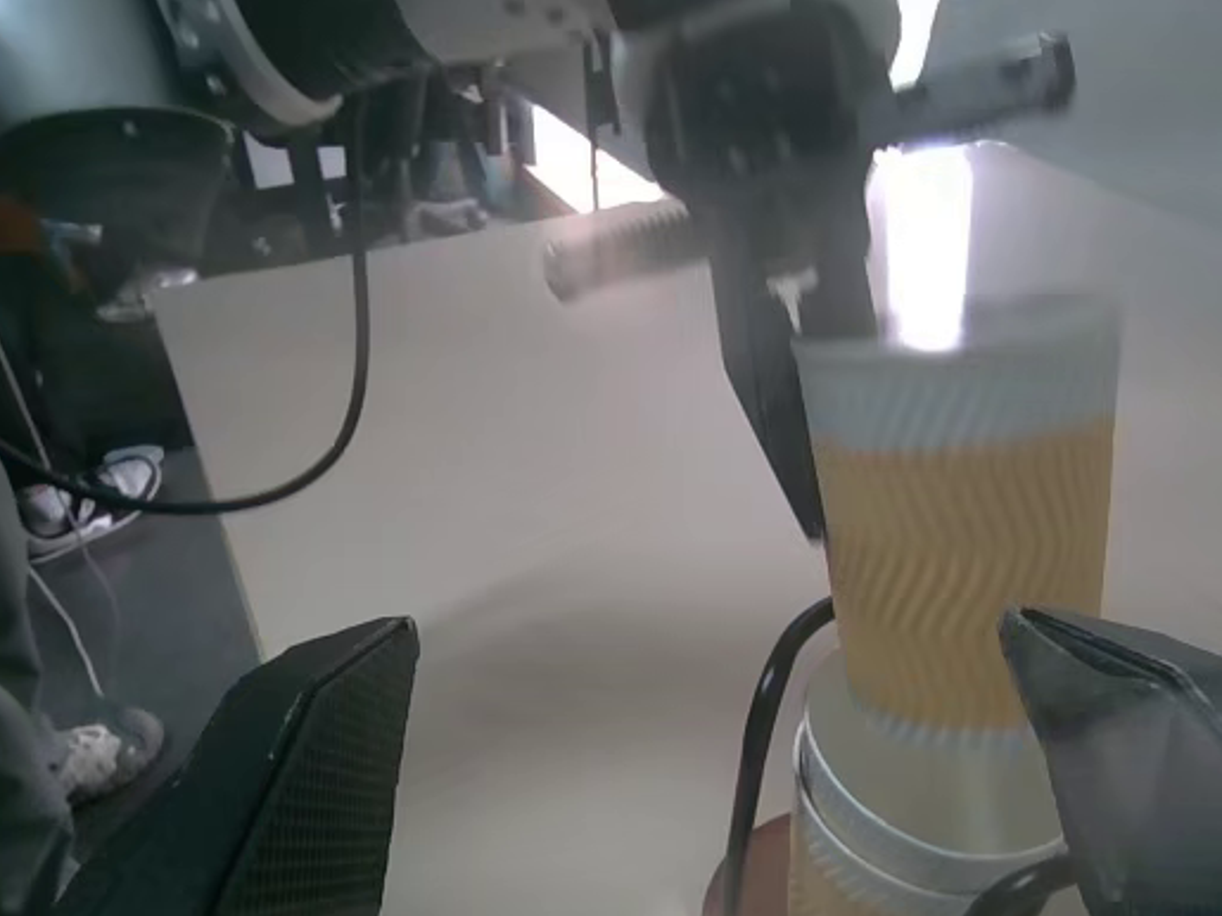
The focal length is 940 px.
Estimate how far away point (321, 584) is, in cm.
42.6
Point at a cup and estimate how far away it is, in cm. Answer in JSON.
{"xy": [966, 454], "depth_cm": 16.9}
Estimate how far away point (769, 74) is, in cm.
18.0
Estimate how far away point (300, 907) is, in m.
0.07
